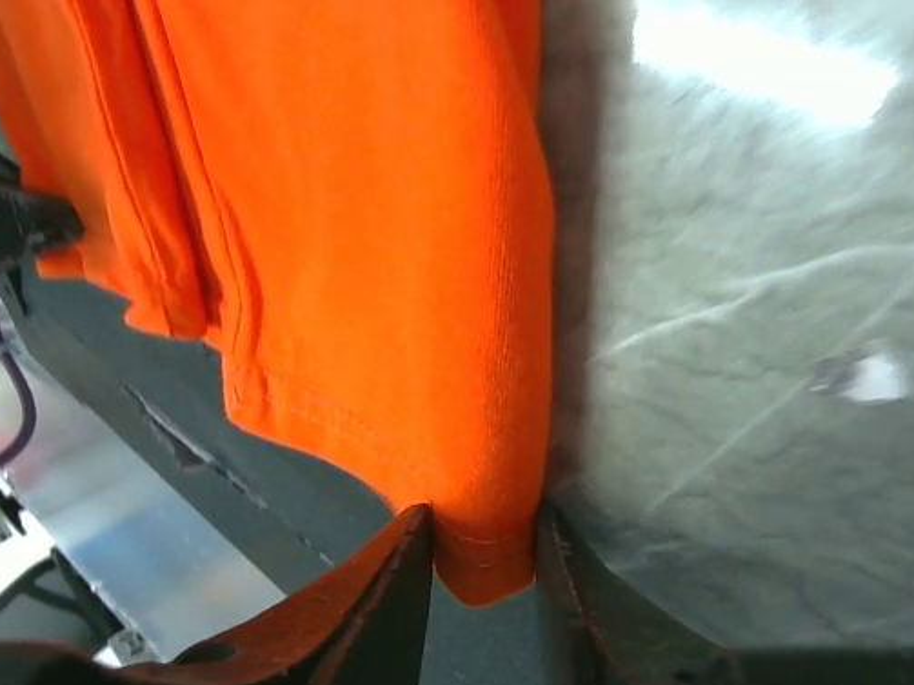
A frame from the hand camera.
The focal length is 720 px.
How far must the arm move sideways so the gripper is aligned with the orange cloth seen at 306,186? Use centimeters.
3.6 cm to the left

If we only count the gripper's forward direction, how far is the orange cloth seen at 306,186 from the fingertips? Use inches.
1.9 in

